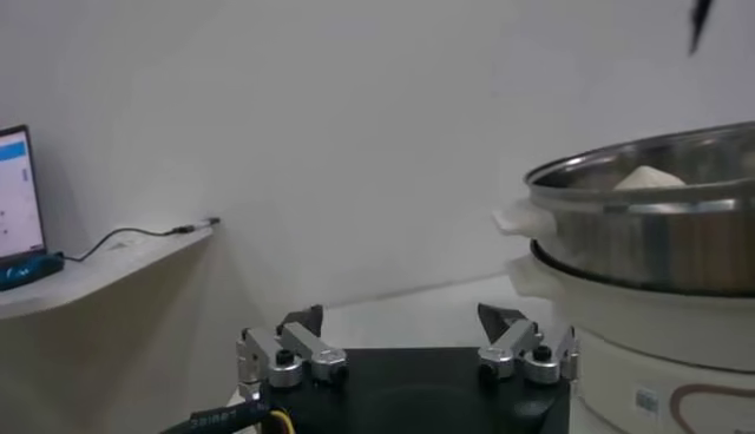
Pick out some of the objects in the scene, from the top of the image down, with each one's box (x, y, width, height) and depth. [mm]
1. stainless steel steamer basket: [525, 121, 230, 175]; 238 mm
2. white electric steamer pot: [494, 123, 261, 311]; 263 mm
3. laptop: [0, 125, 47, 143]; 718 mm

